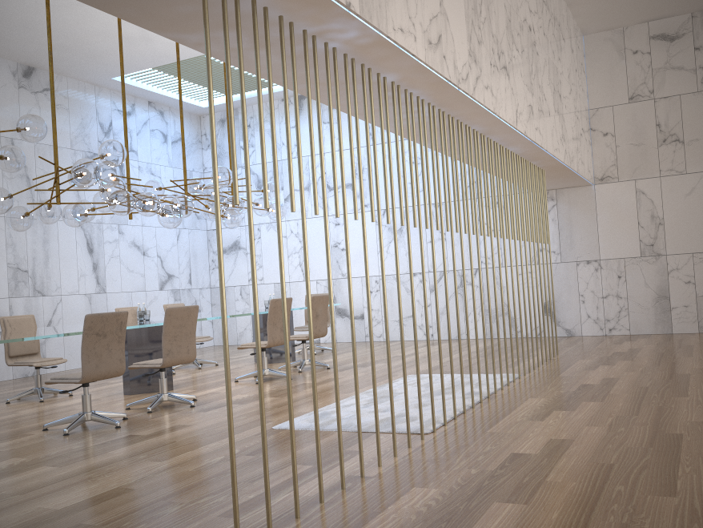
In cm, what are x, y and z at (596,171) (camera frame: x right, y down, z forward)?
(406, -152, 1181)

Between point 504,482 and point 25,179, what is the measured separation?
9.95 metres

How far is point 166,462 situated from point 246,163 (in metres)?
2.41

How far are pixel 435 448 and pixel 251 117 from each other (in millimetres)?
11394

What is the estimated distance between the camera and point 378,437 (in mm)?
4214

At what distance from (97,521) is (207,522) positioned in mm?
585

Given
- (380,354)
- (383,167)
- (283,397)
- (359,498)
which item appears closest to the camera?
(359,498)

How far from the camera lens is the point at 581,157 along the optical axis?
35.2ft

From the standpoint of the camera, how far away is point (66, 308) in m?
11.8

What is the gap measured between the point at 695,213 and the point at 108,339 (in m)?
9.13

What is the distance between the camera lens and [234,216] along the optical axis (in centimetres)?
942

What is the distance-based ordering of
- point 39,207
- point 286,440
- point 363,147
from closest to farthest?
point 286,440
point 39,207
point 363,147

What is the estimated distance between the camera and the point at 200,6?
3495mm

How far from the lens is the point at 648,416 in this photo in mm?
5172

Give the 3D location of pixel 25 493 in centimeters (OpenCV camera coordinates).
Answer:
(-191, 134, 411)

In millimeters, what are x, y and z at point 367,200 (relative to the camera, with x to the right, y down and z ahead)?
(299, -1216, 13662)

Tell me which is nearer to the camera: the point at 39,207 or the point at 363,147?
the point at 39,207

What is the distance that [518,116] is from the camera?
23.0 ft

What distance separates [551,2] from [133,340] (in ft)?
22.2

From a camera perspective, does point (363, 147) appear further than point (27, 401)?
Yes

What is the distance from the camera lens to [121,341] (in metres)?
6.29

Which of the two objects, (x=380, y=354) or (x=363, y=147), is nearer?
(x=380, y=354)

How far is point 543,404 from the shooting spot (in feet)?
19.4
